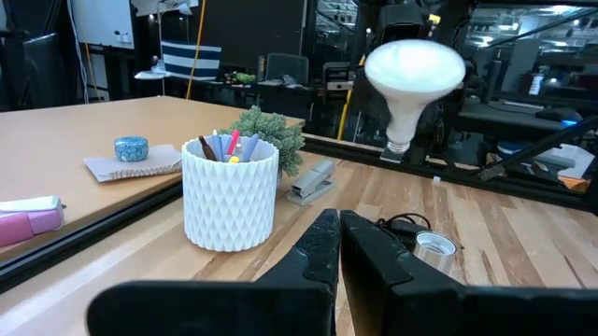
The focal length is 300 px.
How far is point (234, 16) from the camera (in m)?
3.33
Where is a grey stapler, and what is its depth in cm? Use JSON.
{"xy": [312, 186], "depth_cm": 53.2}
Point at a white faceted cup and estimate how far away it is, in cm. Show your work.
Location: (229, 190)
Edges: (183, 195), (275, 196)
Span in the image = √((275 - 183)² + (196 - 195)²) = 92 px
Physical span ≈ 11.0 cm
Depth = focal length × physical span / span in the image = 300 × 11.0 / 92 = 35.9 cm
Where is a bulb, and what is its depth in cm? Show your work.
Location: (414, 66)
Edges: (367, 57), (427, 104)
Span in the image = √((427 - 367)² + (104 - 57)²) = 76 px
Physical span ≈ 7.3 cm
Depth = focal length × physical span / span in the image = 300 × 7.3 / 76 = 28.8 cm
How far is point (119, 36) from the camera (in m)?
3.51
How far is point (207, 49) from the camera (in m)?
2.20
